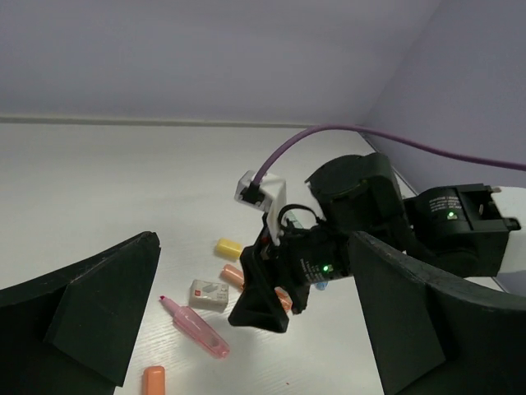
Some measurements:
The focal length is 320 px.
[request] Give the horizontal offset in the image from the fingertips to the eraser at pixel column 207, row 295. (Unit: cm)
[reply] 7.4 cm to the left
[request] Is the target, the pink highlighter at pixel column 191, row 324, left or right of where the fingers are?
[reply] left
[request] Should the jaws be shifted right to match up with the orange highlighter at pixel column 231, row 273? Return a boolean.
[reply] false
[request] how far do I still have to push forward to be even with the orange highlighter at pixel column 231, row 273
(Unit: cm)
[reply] around 14.2 cm
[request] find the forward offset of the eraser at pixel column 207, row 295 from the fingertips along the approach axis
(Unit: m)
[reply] around 0.099 m
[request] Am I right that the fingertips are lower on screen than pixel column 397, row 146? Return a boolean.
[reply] true
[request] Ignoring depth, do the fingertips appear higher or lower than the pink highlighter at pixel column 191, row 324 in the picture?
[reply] higher
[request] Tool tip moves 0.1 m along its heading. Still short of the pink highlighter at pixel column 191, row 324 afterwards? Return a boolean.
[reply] false
